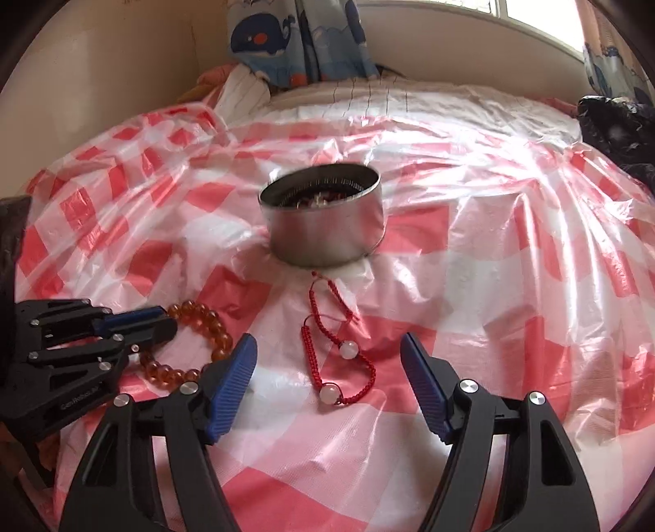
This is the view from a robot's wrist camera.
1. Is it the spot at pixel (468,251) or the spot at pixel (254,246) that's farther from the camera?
spot at pixel (254,246)
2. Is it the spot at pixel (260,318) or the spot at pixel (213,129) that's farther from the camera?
spot at pixel (213,129)
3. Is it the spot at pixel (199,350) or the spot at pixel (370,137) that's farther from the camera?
spot at pixel (370,137)
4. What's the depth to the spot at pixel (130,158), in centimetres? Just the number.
32.8
